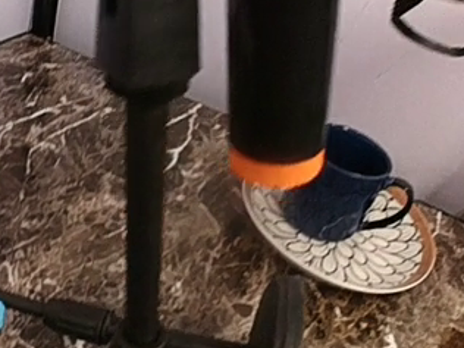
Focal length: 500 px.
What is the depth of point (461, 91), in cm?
58.8
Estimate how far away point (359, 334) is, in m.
0.40
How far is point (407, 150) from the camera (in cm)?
65.2
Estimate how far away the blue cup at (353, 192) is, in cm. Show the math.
Actual size ≈ 10.6 cm
Edges: (323, 240), (382, 149)
Apparent size = √((382 - 323)² + (240 - 149)²) = 108 px
Distance from the camera = focal length × actual size / apparent size = 500 × 10.6 / 108 = 49.1 cm
